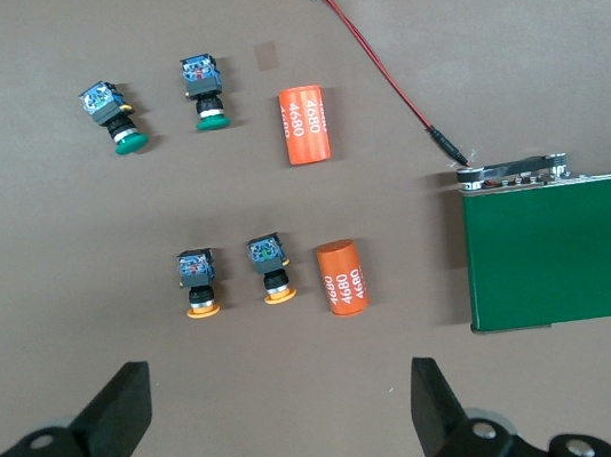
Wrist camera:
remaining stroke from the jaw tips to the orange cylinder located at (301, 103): 31.8 cm
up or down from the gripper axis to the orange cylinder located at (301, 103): up
